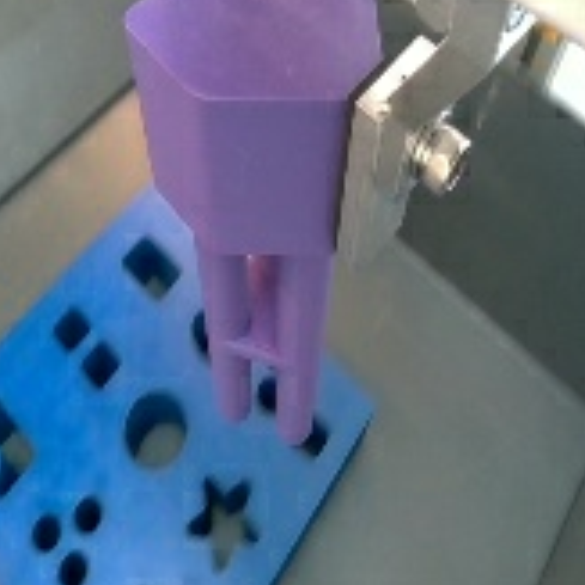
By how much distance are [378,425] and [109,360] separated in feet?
0.69

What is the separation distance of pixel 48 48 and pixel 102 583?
37.2 cm

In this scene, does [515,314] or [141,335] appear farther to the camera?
[515,314]

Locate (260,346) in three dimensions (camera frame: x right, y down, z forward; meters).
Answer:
(-0.011, 0.014, 0.190)

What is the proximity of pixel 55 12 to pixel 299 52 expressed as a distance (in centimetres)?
48.8

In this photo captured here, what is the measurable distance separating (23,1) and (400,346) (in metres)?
0.41

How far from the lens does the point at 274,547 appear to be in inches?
13.97

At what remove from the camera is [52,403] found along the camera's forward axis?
379mm

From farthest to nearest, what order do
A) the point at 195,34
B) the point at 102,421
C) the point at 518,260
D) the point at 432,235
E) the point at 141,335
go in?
1. the point at 432,235
2. the point at 518,260
3. the point at 141,335
4. the point at 102,421
5. the point at 195,34

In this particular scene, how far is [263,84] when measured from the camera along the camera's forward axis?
0.11 m

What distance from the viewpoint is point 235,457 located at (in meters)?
0.37

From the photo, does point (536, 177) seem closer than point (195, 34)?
No

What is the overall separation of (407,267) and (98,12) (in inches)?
13.92

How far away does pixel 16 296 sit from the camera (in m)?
0.46

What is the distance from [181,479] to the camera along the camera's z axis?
366 mm

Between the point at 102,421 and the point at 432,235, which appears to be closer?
the point at 102,421

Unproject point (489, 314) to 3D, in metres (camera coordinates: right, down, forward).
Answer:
(0.166, 0.013, 0.483)

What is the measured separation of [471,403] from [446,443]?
3.5cm

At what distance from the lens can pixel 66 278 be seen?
0.42 meters

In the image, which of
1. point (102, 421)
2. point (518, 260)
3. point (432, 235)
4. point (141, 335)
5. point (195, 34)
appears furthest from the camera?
point (432, 235)

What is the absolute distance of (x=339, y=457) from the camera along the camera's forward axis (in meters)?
0.38

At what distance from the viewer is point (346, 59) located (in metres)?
0.11

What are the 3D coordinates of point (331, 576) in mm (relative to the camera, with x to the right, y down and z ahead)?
(27, 148, 398)
